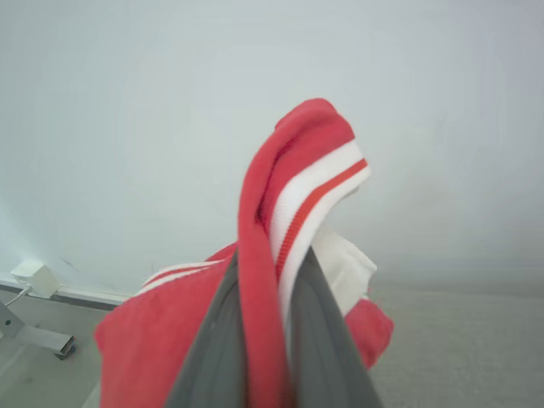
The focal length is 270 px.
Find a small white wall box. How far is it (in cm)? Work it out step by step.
Location: (32, 273)
Opposite edges: (21, 263), (52, 294)
Span in the image = sqrt((52 - 21)^2 + (294 - 263)^2) = 44 px
Physical span: about 11.5 cm
Distance = focal length * physical span / span in the image = 270 * 11.5 / 44 = 70.6 cm
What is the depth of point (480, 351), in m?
0.228
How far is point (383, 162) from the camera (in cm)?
35.2
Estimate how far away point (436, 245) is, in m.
0.396
